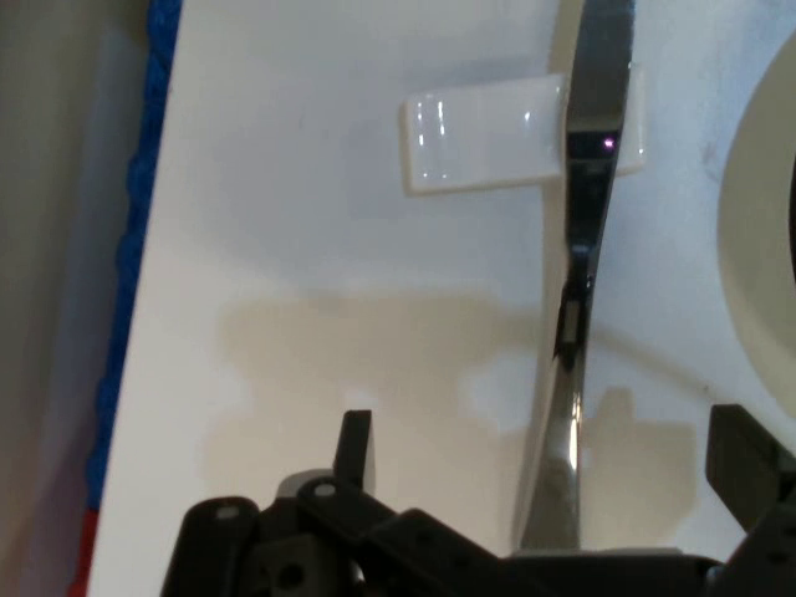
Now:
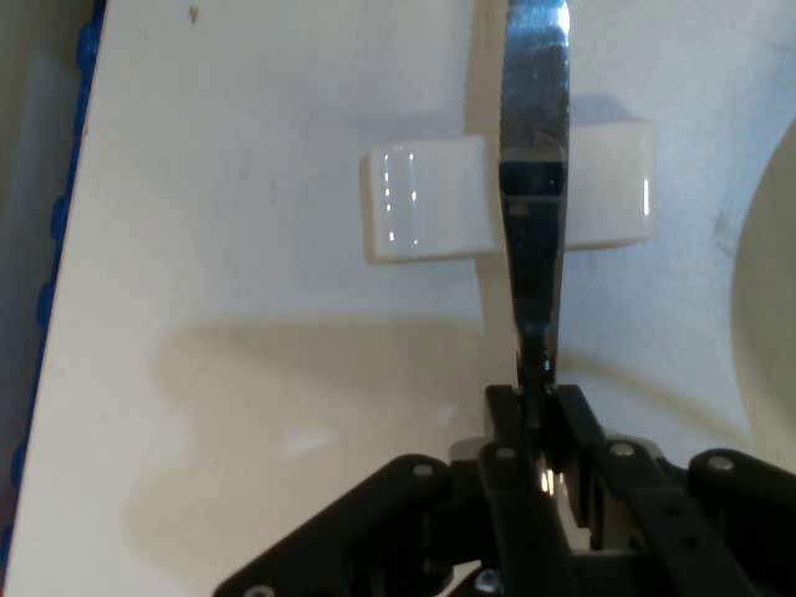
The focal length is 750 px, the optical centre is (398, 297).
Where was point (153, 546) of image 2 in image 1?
[236, 433]
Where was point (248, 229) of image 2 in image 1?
[306, 170]
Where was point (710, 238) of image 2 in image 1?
[700, 166]
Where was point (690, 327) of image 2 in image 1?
[682, 243]
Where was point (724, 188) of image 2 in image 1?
[711, 122]
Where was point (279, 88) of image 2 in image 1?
[330, 49]
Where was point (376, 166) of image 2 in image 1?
[412, 110]
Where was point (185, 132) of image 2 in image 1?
[253, 89]
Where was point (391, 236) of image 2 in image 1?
[424, 174]
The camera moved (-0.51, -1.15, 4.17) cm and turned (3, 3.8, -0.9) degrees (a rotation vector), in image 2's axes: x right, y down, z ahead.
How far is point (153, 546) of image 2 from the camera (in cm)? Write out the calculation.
Same point in image 1: (236, 433)
Lens distortion: small
Corrected for the turn = (236, 433) rotated by (-3, -3.8, 0.9) degrees = (178, 474)
Disparity in y = 474 − 546 = -72 px
Pixels from centre = 474 − 297 = 177 px
Depth = (focal length × move down − pixels from centre × move ahead) ÷ disparity = (750 × (-1.15) − 177 × 4.17) ÷ (-72) = (-862.5 − 738.09) ÷ (-72) = -1600.59 ÷ (-72) = 22.2 cm
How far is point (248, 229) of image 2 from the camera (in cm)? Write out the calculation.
Same point in image 1: (306, 170)
Lens distortion: small
Corrected for the turn = (306, 170) rotated by (-3, -3.8, 0.9) degrees = (258, 207)
Disparity in y = 207 − 229 = -22 px
Pixels from centre = 207 − 297 = -90 px
Depth = (focal length × move down − pixels from centre × move ahead) ÷ disparity = (750 × (-1.15) − (-90) × 4.17) ÷ (-22) = (-862.5 − (-375.3)) ÷ (-22) = -487.2 ÷ (-22) = 22.1 cm
